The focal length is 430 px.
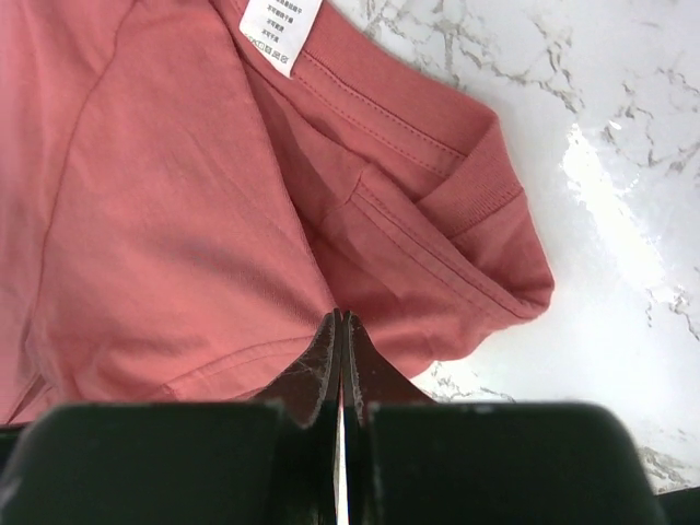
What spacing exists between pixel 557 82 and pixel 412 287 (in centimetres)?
8.7

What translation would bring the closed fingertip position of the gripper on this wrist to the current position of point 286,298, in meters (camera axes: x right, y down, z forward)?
(-0.024, -0.006, 0.030)

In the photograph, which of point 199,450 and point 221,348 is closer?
point 199,450

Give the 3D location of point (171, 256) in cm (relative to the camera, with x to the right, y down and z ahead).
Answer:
(-8.4, -0.3, 20.3)

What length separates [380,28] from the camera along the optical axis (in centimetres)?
15.6

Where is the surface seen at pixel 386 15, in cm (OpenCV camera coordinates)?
(1.4, -9.0, 15.4)

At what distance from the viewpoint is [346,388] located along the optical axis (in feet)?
0.28

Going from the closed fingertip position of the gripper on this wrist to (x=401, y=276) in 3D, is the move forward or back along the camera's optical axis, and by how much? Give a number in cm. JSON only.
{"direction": "forward", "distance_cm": 1.9}

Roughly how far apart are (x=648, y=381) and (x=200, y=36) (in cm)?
22.1

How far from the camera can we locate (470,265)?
0.15 metres

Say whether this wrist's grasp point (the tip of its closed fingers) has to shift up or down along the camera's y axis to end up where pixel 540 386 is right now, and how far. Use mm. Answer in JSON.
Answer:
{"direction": "down", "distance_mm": 29}

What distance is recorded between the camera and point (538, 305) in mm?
152

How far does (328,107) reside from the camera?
169mm

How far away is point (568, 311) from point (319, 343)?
0.338 feet

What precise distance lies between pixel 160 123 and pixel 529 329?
18.2 centimetres

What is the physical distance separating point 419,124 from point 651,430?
14.7cm

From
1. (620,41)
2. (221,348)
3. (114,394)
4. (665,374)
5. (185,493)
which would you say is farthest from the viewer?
(114,394)

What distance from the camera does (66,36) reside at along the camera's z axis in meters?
0.20

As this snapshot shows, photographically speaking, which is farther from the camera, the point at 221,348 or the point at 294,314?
the point at 221,348

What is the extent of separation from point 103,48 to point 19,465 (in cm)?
21.7

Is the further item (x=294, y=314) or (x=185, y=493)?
(x=294, y=314)

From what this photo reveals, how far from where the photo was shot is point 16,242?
25.1 cm

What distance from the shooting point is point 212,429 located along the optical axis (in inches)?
1.29

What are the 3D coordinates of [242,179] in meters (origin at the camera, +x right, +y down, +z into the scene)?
(-0.044, -0.035, 0.179)

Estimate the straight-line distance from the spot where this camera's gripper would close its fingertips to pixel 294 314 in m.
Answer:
0.04

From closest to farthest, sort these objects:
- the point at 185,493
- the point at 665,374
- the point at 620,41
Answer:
the point at 185,493 < the point at 620,41 < the point at 665,374

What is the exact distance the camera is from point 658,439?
6.42 inches
